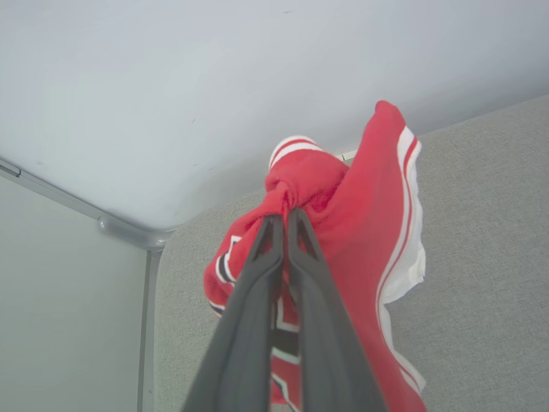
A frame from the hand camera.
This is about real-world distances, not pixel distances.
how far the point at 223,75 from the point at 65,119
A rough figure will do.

I get 27 cm.

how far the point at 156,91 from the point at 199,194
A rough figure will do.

I get 30 cm.

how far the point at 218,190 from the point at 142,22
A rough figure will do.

I get 40 cm.

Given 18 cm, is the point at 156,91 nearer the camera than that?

No.

